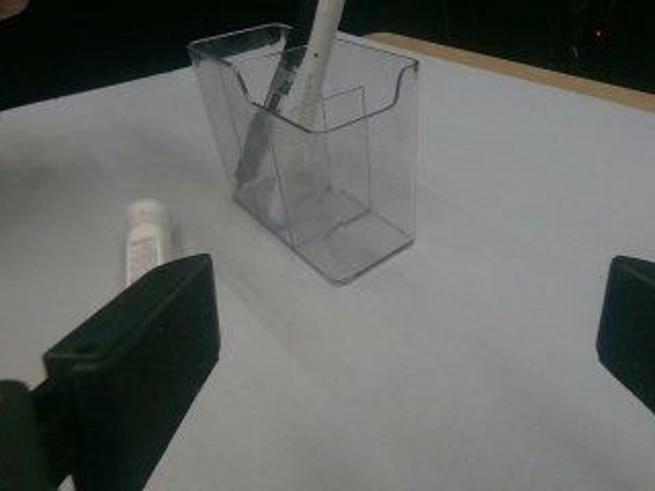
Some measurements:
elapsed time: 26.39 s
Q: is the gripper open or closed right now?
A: the gripper is open.
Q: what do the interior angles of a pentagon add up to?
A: they add up to 540 degrees.
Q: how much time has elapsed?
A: 26.39 seconds
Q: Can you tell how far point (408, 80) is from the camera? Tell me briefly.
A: 19 centimeters or so.
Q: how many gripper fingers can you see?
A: there are two gripper fingers in view.
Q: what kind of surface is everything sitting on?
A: a white tabletop
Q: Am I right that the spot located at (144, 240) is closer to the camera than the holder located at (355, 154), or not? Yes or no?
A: No
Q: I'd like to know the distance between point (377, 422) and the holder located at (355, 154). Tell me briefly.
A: roughly 11 centimeters
